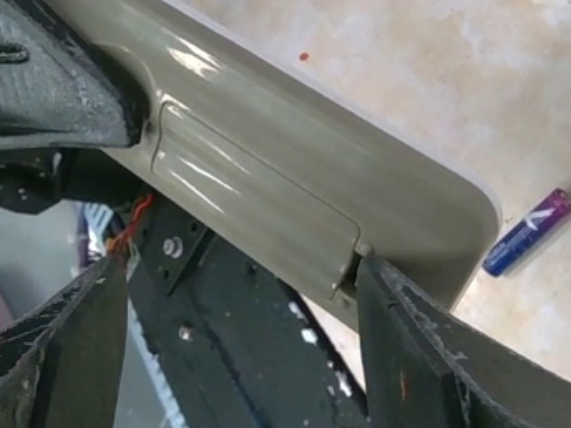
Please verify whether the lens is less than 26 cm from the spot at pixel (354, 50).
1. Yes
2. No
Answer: 2
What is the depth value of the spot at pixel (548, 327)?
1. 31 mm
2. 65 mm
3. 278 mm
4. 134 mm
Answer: 3
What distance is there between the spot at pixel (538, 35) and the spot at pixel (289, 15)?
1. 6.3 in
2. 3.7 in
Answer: 1
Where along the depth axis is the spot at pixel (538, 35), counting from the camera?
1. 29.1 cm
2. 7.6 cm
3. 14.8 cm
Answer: 1
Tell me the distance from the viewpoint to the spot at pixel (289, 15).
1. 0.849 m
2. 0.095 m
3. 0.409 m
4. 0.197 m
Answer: 3
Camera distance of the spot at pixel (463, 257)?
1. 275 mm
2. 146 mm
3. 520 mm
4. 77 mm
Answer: 2
